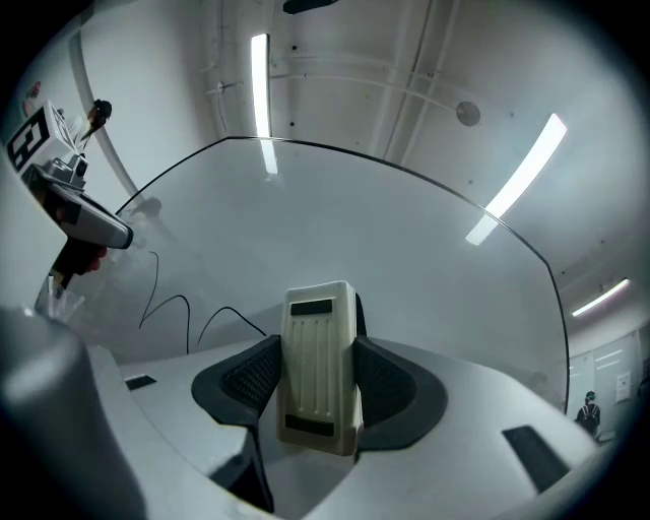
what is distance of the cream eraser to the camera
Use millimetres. 83 mm.
